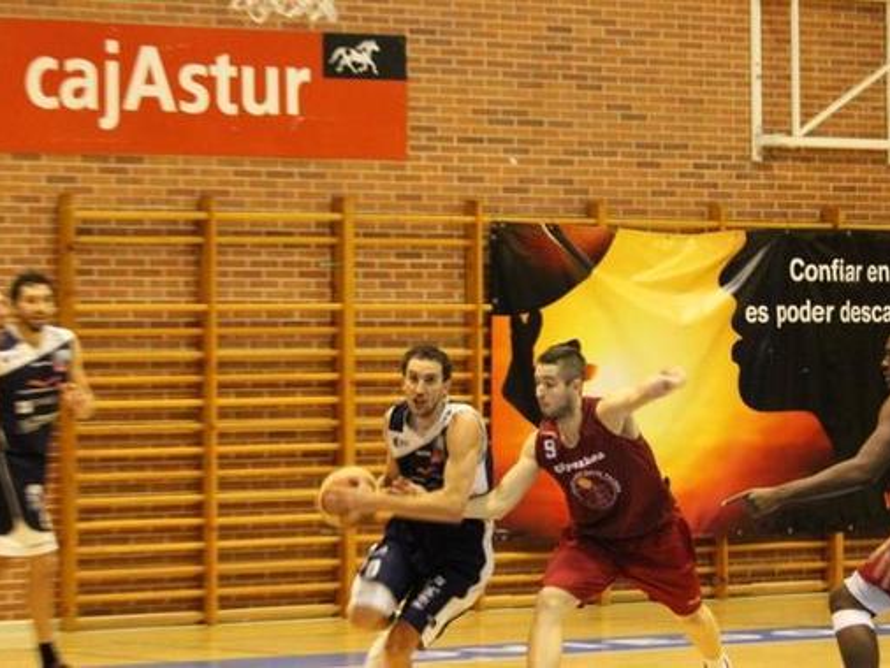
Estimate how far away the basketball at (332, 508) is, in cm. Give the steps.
Edge pixels: (360, 466), (329, 525)
Physical size ≈ 25.5 cm
Size in pixels = √((360 - 329)² + (525 - 466)²) = 67 px
Focal length ≈ 3180 px
Distance = focal length × physical size / size in pixels = 3180 × 25.5 / 67 = 1210.3 cm
